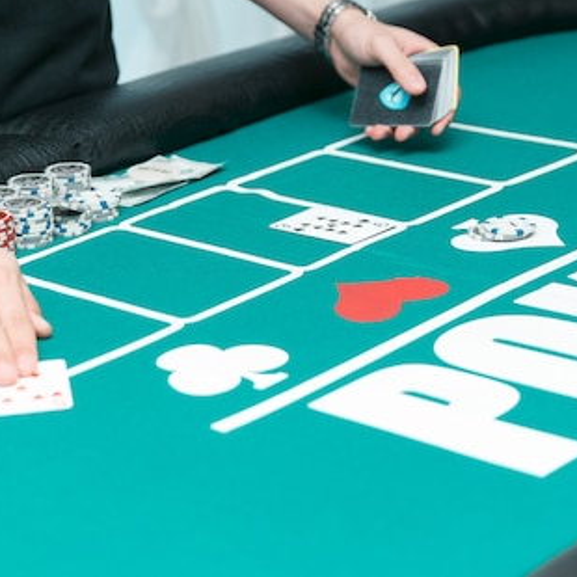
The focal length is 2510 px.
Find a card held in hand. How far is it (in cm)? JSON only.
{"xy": [402, 105], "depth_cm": 186.7}
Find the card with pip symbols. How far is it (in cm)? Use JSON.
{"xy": [334, 224], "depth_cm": 168.6}
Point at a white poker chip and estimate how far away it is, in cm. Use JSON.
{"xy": [503, 229], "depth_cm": 163.8}
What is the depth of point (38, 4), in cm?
193.8
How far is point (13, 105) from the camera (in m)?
1.945
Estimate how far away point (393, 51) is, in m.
1.901
